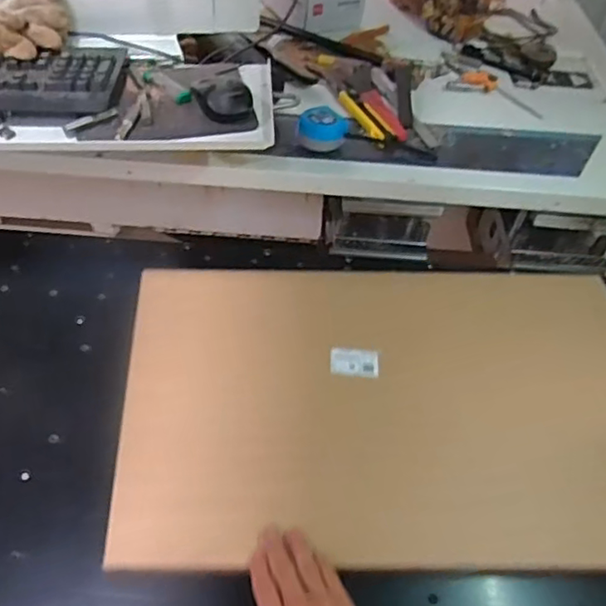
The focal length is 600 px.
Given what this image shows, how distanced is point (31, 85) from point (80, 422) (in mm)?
414

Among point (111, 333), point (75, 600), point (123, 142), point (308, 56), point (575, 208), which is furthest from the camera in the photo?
point (308, 56)

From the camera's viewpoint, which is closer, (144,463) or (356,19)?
(144,463)

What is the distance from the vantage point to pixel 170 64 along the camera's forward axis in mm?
821

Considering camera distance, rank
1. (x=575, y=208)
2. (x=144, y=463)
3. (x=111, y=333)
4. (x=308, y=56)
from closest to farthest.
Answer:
(x=144, y=463) → (x=111, y=333) → (x=575, y=208) → (x=308, y=56)

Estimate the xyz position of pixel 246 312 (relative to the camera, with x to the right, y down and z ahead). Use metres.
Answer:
(-0.080, 0.014, 0.799)

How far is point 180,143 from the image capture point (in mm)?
719

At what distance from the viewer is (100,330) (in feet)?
2.535

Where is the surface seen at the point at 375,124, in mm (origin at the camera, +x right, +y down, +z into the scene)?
(98, -253, 902)

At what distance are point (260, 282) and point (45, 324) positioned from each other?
0.300 metres

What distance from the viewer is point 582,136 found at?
94.9 cm

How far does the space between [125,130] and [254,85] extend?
0.625 ft

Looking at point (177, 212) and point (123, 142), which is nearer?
point (123, 142)

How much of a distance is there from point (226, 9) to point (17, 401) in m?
0.575

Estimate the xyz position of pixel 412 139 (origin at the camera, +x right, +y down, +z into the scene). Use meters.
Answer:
(0.153, -0.233, 0.913)

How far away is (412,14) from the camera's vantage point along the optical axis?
117.5 cm

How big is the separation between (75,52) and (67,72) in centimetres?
5.6

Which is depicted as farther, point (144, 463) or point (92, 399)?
point (92, 399)

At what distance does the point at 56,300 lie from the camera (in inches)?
31.64

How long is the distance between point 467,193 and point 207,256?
1.230ft

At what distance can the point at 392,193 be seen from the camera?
2.853ft

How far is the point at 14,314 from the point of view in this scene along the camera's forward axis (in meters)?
0.777

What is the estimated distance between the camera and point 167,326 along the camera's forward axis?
28.89 inches
